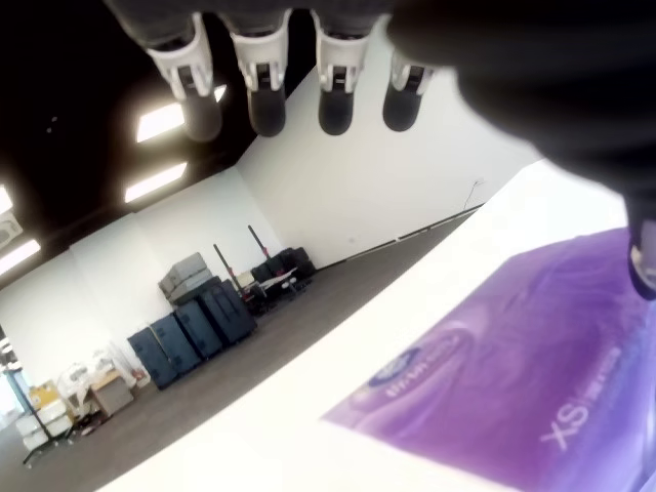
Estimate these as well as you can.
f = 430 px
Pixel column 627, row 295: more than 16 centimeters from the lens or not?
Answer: No
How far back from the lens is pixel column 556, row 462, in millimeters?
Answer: About 58 millimeters from the camera.
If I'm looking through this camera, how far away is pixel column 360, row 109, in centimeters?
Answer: 436.8 centimeters, roughly.
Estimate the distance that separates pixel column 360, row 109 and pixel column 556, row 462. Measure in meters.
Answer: ~4.577 meters
